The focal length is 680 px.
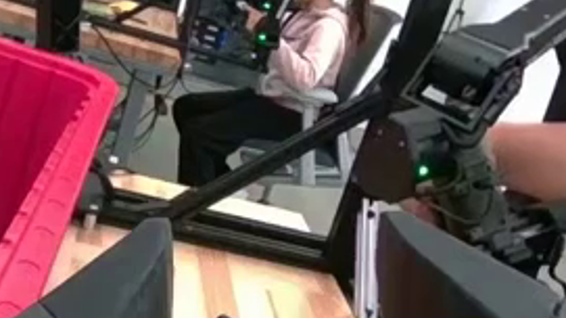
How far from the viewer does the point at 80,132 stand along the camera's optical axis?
44.7 cm

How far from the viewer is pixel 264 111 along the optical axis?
9.153ft

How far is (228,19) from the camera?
3.07 metres

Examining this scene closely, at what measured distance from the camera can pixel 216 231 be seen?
2.776 ft

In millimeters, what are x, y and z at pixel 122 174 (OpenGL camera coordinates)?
(-231, -22, -952)

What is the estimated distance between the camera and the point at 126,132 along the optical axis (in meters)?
1.98

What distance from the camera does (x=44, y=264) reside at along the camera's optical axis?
279 mm

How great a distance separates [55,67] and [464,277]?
0.56 metres

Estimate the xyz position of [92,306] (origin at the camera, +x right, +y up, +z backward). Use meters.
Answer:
(-0.021, -0.016, -0.072)

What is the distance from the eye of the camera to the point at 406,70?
2.619ft

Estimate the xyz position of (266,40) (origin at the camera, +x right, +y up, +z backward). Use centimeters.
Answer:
(-7.4, 48.2, -275.0)

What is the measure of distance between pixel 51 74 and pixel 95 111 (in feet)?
0.39

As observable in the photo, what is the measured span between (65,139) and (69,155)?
3.8cm

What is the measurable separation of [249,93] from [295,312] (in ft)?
7.02

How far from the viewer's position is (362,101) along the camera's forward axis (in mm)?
809

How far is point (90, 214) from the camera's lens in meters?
0.77
